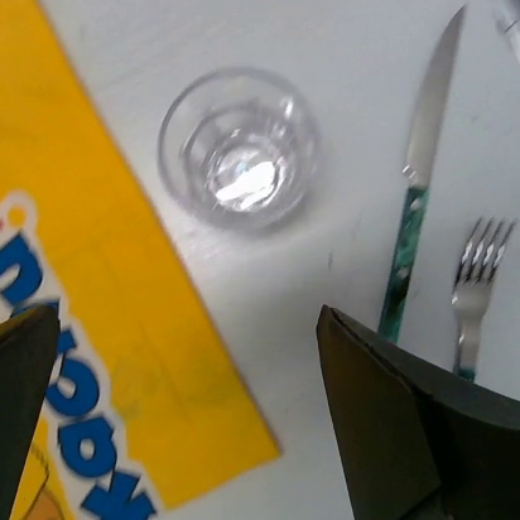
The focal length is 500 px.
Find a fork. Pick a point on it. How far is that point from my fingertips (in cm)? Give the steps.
Where the fingertips would meet: pixel (186, 320), depth ≈ 14.9 cm
Fork: pixel (482, 254), depth ≈ 32.3 cm
Forward = object depth - fingertip depth = 32.3 - 14.9 = 17.4 cm
Right of the fingertips ≈ 18.8 cm
Down from the fingertips ≈ -2.4 cm
Total distance = sqrt(forward^2 + right^2 + down^2) = sqrt(17.4^2 + 18.8^2 + (-2.4)^2) = 25.7 cm
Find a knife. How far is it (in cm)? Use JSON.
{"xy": [427, 121], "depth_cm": 32.5}
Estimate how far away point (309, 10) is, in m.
0.334
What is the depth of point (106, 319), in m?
0.357
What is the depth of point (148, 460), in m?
0.357
